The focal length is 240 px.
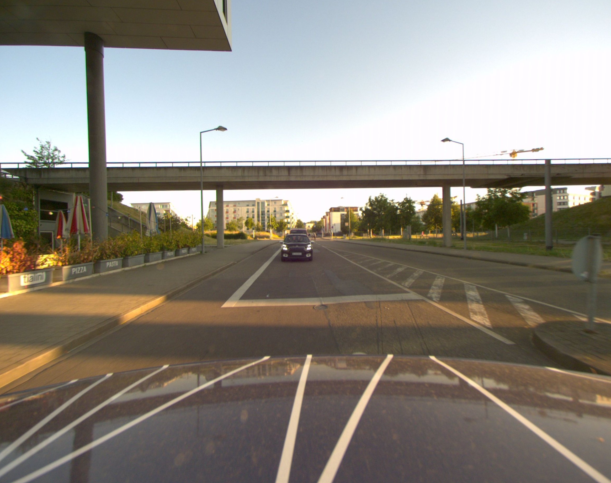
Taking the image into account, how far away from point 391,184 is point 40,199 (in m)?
29.2

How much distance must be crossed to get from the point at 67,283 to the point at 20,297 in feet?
3.74

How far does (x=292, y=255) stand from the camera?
39.0 ft

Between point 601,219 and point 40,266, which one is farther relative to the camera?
point 601,219

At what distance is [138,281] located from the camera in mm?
8051

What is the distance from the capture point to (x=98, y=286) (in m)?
7.32

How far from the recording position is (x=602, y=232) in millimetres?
27741

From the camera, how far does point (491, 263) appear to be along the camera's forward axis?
1233cm

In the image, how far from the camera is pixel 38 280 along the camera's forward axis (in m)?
6.32

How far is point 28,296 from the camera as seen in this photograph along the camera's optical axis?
6118 mm

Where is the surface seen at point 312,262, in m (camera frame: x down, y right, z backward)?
(1.13, 0.40, -12.93)

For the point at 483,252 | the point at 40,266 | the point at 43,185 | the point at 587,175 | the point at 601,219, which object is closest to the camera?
the point at 40,266

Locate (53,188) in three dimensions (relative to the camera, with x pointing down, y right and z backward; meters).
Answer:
(-4.42, -21.02, -20.29)

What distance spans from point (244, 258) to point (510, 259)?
15.1m

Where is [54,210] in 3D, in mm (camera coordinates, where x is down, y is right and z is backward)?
(-2710, -21689, -21083)

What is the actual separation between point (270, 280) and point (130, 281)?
4639 mm

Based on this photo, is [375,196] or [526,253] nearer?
[526,253]

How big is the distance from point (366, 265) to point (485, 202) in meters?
32.2

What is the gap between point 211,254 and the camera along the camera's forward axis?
56.1 feet

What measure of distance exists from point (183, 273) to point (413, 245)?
2245 cm

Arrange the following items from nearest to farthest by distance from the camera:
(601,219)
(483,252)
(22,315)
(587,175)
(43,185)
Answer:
(22,315), (483,252), (43,185), (587,175), (601,219)

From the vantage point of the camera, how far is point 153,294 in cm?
640

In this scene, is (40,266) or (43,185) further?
(43,185)
